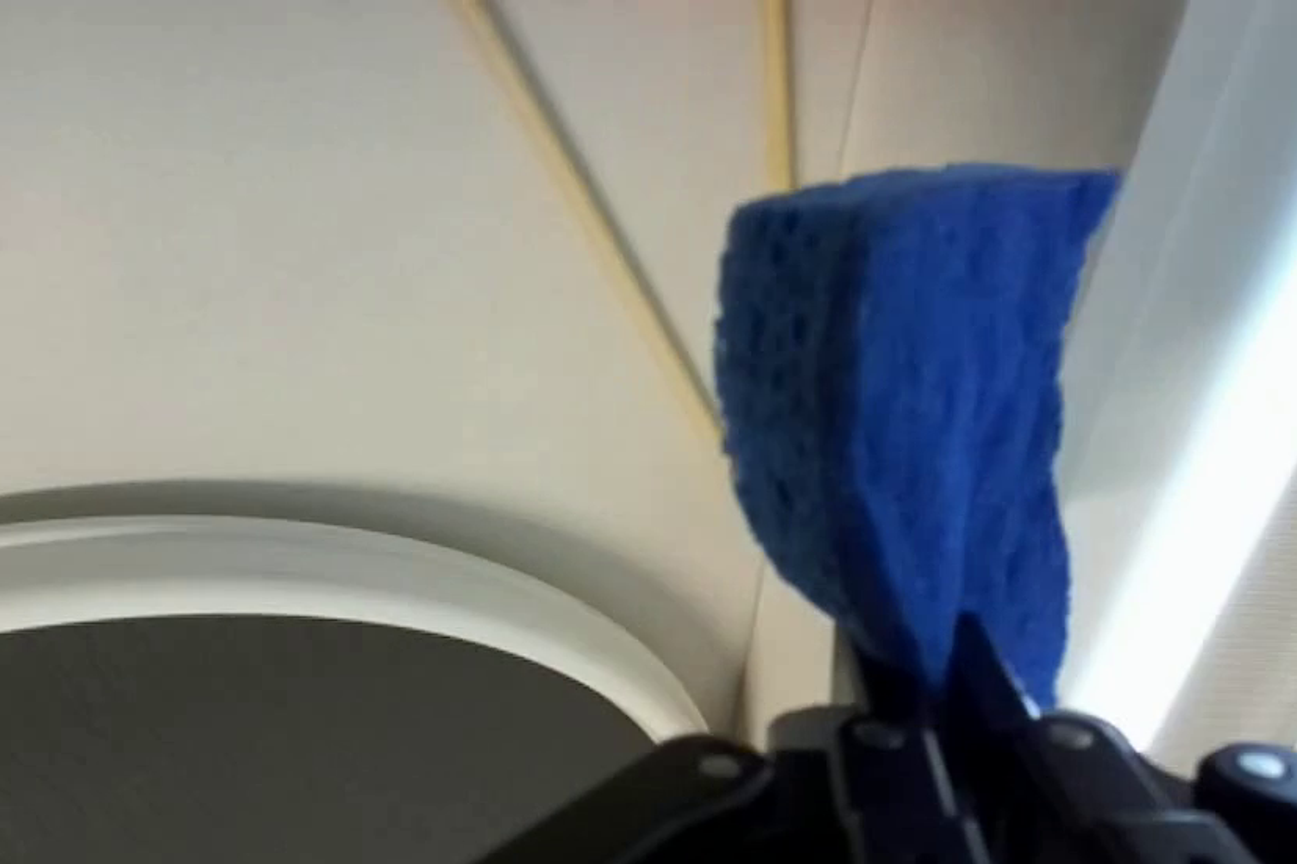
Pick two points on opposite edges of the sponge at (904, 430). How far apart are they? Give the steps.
True size ≈ 4.6 cm
Edge pixels: (719, 409), (1057, 448)
Apparent size = √((1057 − 719)² + (448 − 409)²) = 340 px
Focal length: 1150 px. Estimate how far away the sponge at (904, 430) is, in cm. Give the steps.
Depth = focal length × true size ÷ apparent size = 1150 × 4.6 ÷ 340 = 15.6 cm
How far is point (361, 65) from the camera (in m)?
0.256
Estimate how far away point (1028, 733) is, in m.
0.130
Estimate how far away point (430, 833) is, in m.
0.390
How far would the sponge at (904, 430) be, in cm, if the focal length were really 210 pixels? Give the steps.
Depth = focal length × true size ÷ apparent size = 210 × 4.6 ÷ 340 = 2.8 cm
